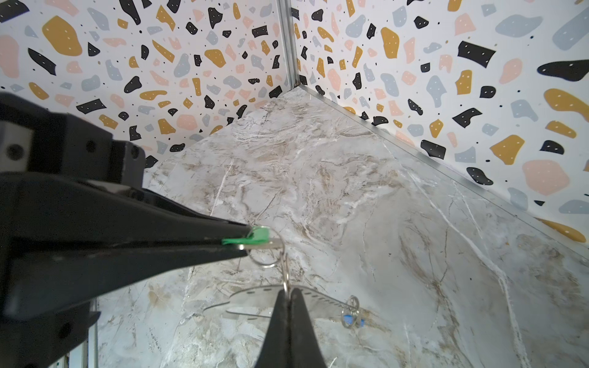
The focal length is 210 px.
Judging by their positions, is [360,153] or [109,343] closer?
[109,343]

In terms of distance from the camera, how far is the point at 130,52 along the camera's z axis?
1.703ft

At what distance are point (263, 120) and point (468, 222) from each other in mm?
561

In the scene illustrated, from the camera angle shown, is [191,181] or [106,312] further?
[191,181]

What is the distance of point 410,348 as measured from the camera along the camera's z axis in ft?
0.939

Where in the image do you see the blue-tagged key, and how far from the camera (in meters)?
(350, 318), 0.313 meters

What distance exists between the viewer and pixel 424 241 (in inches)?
14.48

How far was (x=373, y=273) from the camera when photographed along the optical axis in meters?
0.349

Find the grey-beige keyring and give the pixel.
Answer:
(252, 297)

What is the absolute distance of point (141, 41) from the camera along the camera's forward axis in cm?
52.0

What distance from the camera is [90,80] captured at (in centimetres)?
50.5

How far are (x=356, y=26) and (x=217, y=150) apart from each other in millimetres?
470

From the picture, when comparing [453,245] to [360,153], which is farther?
[360,153]

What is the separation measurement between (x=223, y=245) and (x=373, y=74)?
0.560 meters

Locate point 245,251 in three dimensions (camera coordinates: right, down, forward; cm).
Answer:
(-2.1, 3.1, 9.8)

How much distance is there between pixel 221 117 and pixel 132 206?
706 millimetres

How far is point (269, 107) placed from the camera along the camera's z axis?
27.80 inches

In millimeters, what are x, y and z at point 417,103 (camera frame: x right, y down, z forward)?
(289, -165, 462)

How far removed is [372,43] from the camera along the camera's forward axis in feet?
1.565
